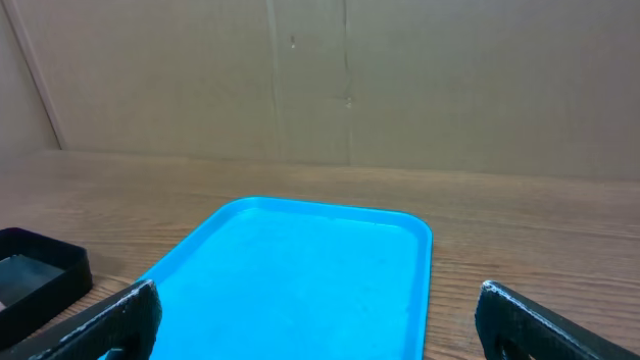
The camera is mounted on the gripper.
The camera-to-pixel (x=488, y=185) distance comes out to 21 inches.
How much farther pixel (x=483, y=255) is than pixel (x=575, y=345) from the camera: 13 inches.
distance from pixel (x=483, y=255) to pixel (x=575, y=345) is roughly 14 inches
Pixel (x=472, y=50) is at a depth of 20 inches.
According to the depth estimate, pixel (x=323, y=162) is 26 inches from the camera.
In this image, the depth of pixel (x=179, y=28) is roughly 25 inches.
